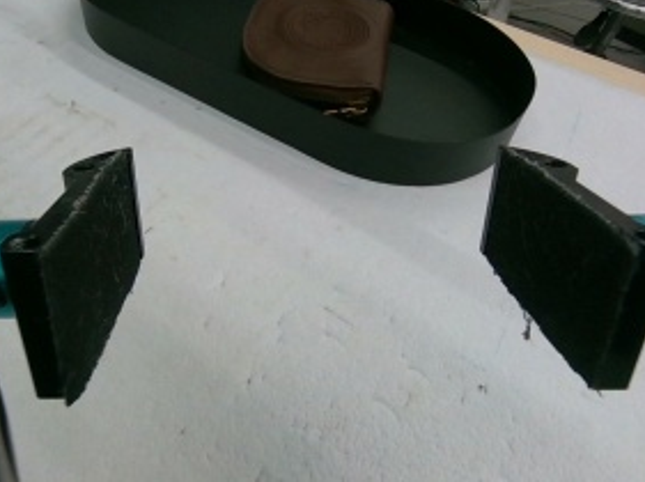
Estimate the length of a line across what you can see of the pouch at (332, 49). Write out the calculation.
True span ≈ 8.3 cm
Edge pixels: (244, 27), (386, 64)
Span in the image = sqrt((386 - 244)^2 + (64 - 27)^2) = 147 px
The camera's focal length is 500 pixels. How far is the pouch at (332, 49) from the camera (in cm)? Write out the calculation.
Depth = focal length * true span / span in the image = 500 * 8.3 / 147 = 28.2 cm
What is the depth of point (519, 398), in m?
0.181
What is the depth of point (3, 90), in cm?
27.4
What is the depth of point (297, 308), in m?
0.199
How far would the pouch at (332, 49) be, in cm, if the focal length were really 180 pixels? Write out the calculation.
Depth = focal length * true span / span in the image = 180 * 8.3 / 147 = 10.2 cm
